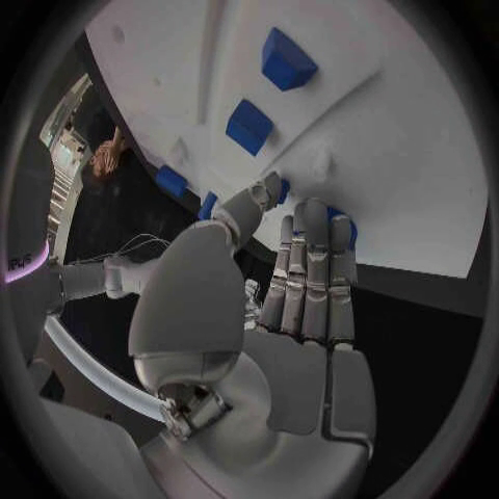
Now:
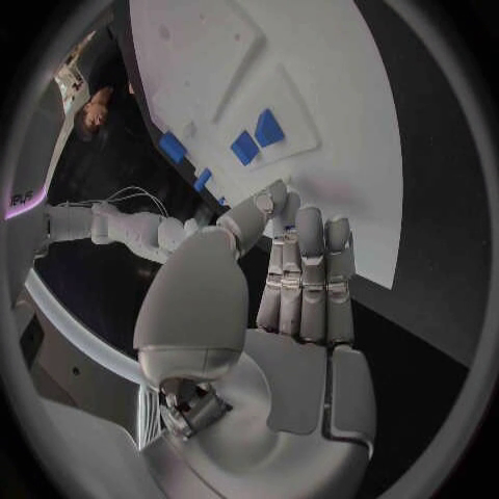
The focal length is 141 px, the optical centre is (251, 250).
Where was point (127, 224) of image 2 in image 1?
[139, 273]
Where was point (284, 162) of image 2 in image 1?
[315, 133]
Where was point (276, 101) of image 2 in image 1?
[284, 13]
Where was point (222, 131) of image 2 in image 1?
[215, 126]
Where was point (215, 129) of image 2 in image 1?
[206, 130]
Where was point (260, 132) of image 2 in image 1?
[271, 59]
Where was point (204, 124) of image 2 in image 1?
[191, 131]
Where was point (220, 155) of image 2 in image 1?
[221, 166]
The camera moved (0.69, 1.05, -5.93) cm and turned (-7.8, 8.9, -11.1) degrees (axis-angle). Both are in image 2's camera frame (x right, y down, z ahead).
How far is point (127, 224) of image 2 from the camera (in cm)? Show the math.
Match in image 1: (139, 273)
Lens distortion: too large to triangulate
Depth by eye ≈ 33.4 cm
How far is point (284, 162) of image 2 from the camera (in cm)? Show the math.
Match in image 1: (315, 133)
Lens distortion: too large to triangulate
Depth by eye ≈ 12.6 cm
